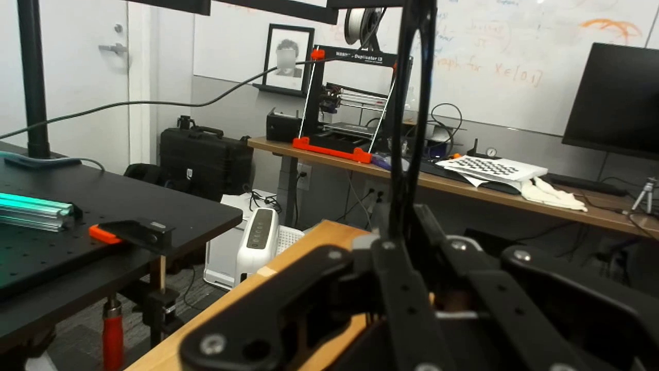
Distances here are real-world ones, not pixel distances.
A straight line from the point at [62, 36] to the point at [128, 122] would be 55.1 cm long.
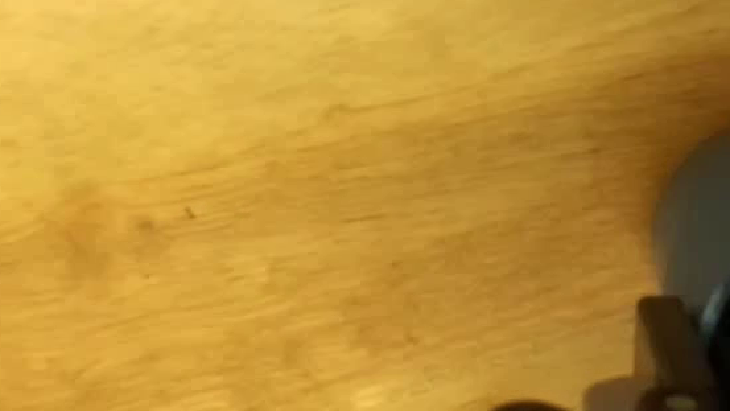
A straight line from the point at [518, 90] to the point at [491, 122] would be 1.0 cm long.
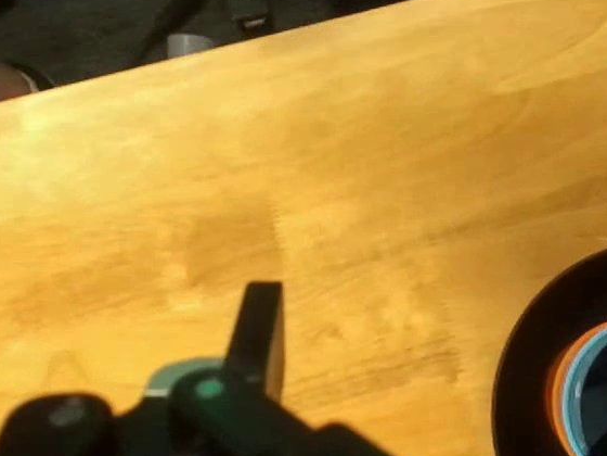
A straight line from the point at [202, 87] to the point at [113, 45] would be 90.5 cm long.
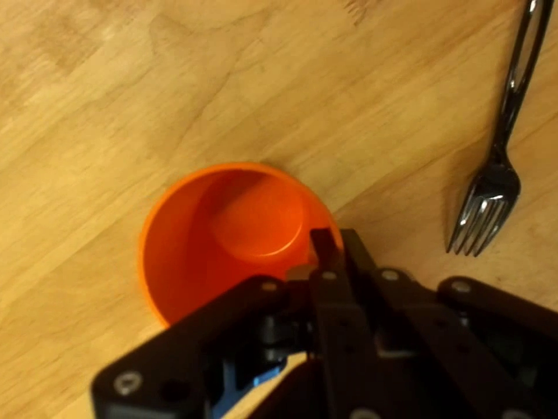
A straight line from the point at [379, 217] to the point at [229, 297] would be 16.8 cm long.
